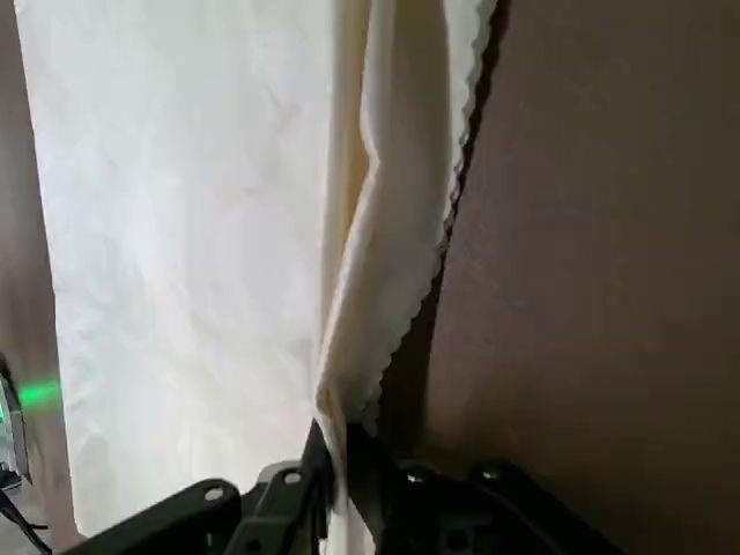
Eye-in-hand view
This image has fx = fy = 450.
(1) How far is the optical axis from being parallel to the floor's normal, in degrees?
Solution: 44 deg
